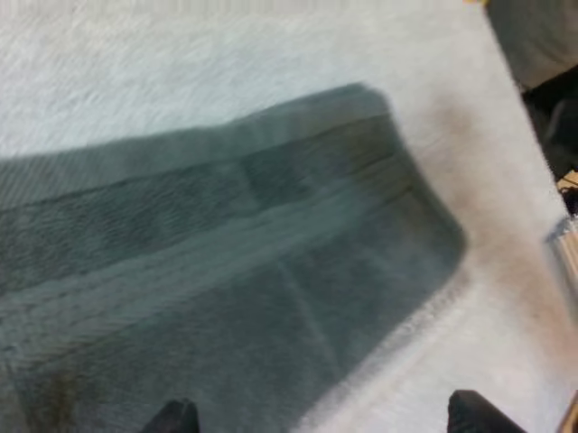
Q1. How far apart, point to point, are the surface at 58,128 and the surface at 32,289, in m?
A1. approx. 0.057 m

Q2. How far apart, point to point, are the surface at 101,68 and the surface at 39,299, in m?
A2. approx. 0.091 m

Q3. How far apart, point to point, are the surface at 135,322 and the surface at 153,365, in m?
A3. approx. 0.016 m

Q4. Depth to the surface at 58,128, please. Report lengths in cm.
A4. approx. 19.2 cm

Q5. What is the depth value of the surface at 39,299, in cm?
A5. approx. 17.3 cm

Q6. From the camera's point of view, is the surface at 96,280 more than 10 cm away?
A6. yes

